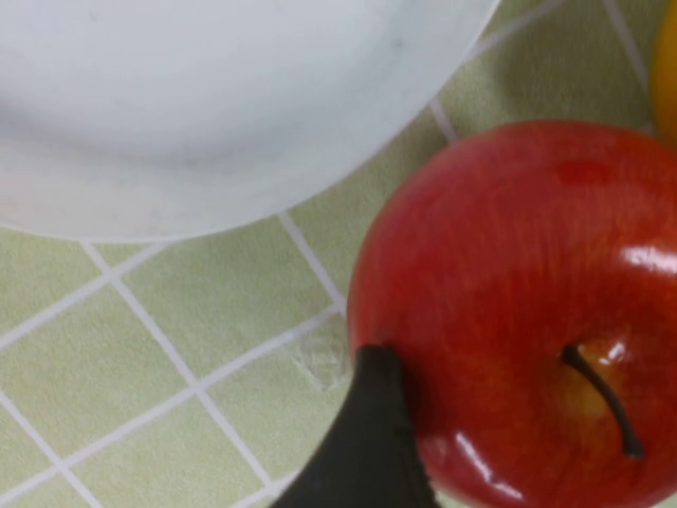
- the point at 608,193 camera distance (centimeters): 10.1
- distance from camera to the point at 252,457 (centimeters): 19.0
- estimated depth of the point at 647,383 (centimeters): 10.4
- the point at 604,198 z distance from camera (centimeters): 10.1
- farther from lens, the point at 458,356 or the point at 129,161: point at 129,161
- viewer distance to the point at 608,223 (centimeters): 10.0
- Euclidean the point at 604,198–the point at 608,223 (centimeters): 0.4
